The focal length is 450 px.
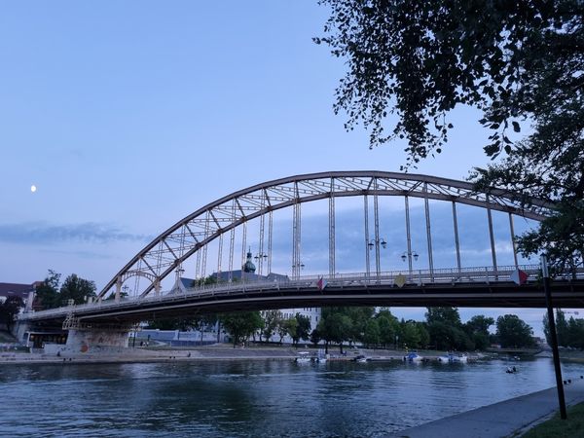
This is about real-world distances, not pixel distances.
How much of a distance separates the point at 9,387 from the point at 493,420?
31624 mm

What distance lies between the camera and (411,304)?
4084 centimetres

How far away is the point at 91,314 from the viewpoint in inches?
2616

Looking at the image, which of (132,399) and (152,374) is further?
(152,374)

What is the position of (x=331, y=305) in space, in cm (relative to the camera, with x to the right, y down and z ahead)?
(396, 865, 4494)

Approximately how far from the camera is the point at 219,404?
27.3 meters

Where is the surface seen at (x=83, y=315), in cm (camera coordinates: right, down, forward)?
(-3174, 1472, 6806)

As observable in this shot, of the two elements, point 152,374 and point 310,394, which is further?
point 152,374

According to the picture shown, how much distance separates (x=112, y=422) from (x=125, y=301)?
4510 cm

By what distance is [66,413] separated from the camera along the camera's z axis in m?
22.9

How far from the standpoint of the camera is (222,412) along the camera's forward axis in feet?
80.3

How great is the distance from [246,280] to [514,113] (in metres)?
49.4

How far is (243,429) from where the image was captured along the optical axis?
19.7 metres

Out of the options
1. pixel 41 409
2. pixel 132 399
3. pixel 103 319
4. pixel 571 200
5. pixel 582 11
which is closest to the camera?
pixel 582 11

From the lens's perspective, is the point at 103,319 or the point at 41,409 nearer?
the point at 41,409

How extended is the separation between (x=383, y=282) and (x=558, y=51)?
28749 mm

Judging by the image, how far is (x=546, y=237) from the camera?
51.1ft

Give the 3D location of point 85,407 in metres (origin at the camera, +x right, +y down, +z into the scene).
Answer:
(-11.53, 10.50, 24.95)

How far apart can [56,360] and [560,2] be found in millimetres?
62915

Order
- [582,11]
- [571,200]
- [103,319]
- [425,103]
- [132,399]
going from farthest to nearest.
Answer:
[103,319] > [132,399] > [571,200] > [425,103] > [582,11]

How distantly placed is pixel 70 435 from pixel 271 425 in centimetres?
835

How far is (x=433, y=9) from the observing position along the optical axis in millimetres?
7691

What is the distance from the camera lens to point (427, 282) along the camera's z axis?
1391 inches
